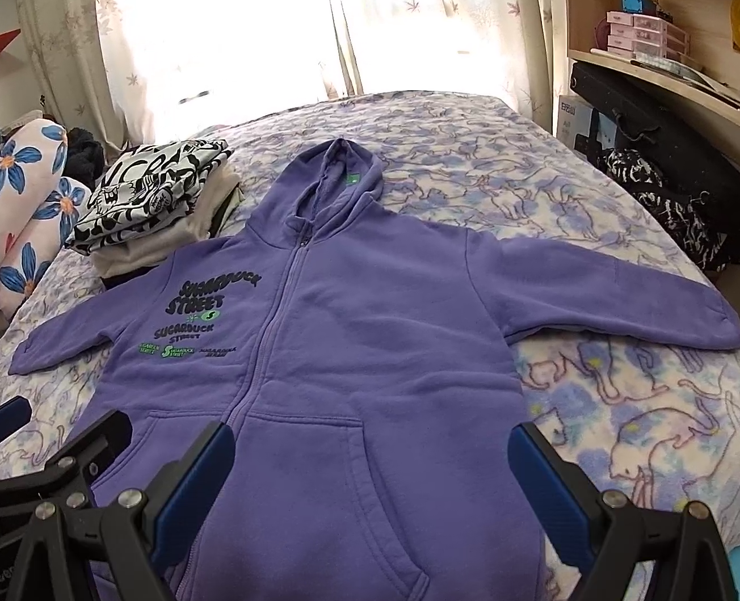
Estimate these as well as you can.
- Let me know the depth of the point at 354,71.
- About 119.6 cm from the camera.
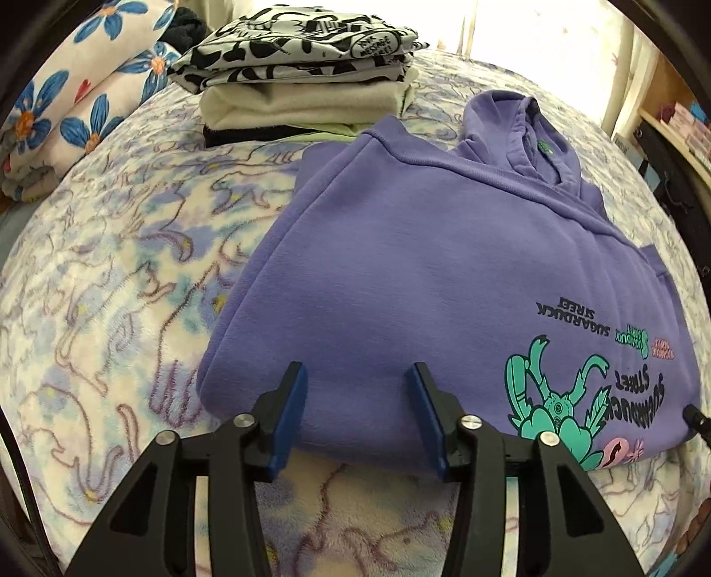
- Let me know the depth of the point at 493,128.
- About 29.3 cm from the camera.
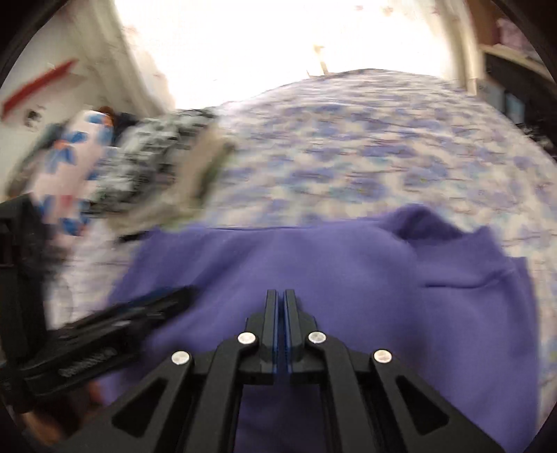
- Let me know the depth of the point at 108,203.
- About 31.8 cm from the camera.
